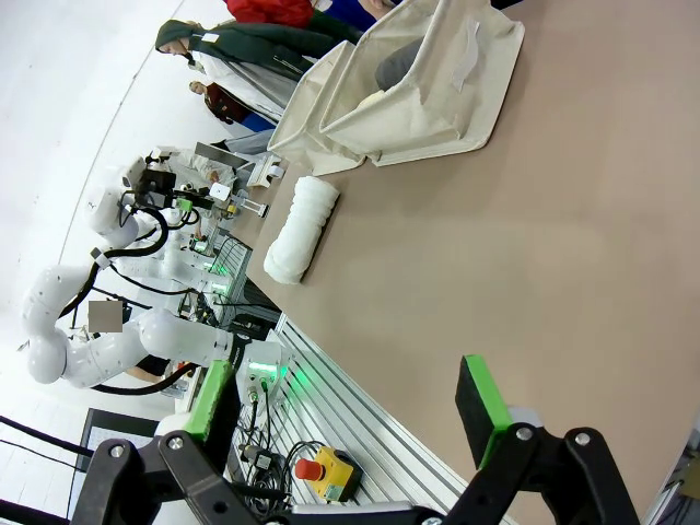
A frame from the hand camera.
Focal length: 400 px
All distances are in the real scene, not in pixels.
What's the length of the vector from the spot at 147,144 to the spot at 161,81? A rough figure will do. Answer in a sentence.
The distance separating the spot at 147,144 and the spot at 161,81 is roughly 80 cm.
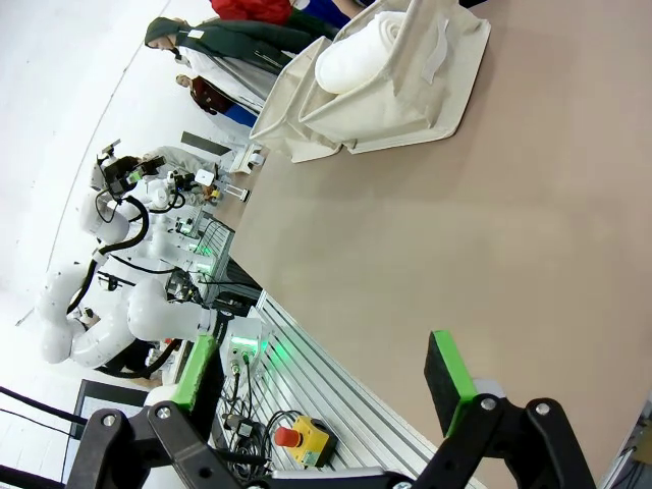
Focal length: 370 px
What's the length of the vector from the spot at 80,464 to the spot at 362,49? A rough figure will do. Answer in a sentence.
The distance separating the spot at 80,464 and the spot at 362,49 is roughly 50 cm.
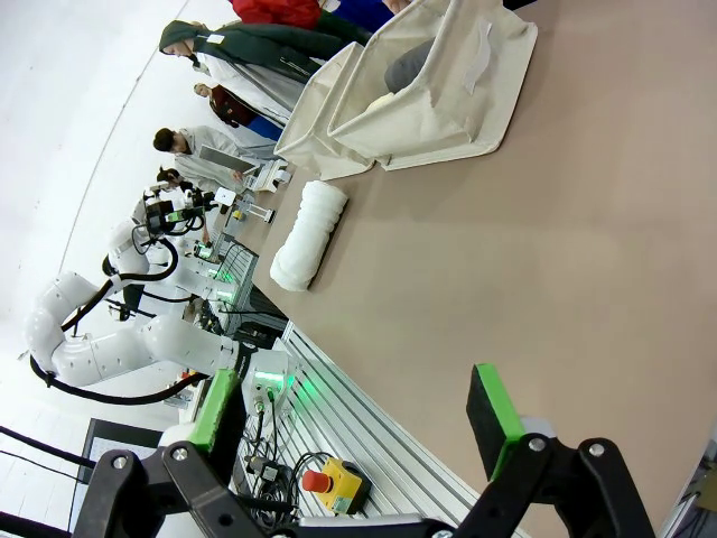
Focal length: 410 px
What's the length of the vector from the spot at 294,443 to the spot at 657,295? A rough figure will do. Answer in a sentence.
The distance separating the spot at 294,443 and the spot at 657,295 is roughly 86 cm.
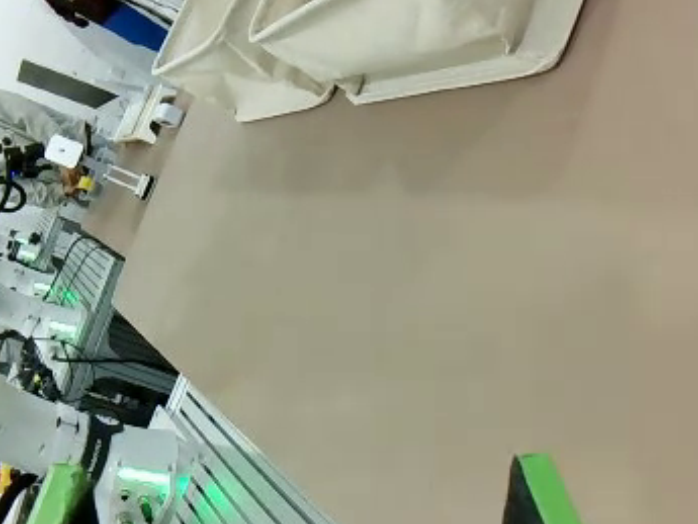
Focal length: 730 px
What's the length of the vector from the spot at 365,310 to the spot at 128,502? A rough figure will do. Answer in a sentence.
The distance separating the spot at 365,310 and the spot at 128,502 is roughly 63 cm.
